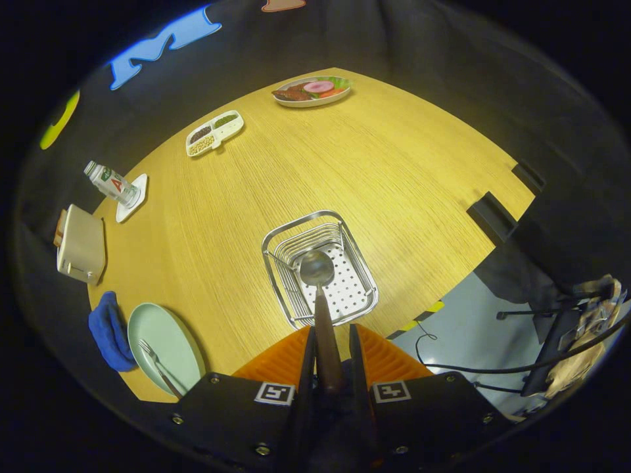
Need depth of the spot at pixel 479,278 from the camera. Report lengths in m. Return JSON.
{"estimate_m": 0.95}
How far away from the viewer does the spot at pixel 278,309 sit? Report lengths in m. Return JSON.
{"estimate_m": 0.25}
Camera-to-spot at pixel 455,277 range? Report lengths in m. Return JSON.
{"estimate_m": 0.23}
